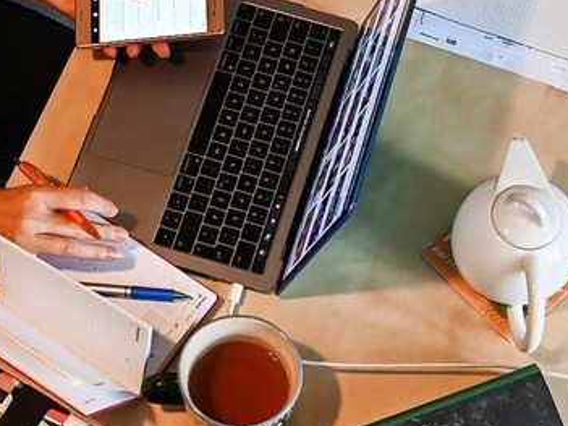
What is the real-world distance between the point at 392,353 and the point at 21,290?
34cm

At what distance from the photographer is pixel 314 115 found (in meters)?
0.98

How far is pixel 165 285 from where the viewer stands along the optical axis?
90 centimetres

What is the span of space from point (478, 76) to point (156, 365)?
0.45 m

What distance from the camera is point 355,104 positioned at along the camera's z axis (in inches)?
34.5

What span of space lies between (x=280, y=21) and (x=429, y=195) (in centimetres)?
24

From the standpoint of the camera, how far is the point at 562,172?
3.19ft

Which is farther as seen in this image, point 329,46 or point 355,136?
point 329,46

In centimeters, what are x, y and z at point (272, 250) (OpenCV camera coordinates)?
(-1, 4, 91)

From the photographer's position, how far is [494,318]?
35.5 inches

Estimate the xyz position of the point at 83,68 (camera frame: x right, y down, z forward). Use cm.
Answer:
(-21, -15, 102)

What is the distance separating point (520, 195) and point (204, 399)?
1.06ft

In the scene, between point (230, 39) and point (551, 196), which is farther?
point (230, 39)

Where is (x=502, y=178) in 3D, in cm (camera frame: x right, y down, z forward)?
(20, -3, 86)

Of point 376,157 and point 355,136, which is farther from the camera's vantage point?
point 376,157

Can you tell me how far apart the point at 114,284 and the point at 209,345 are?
0.40 feet

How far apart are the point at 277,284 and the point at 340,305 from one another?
7 centimetres

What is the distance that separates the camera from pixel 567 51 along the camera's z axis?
1.02 metres

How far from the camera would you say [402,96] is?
1.02 metres

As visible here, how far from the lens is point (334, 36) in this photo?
1.01 metres

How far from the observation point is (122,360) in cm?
85
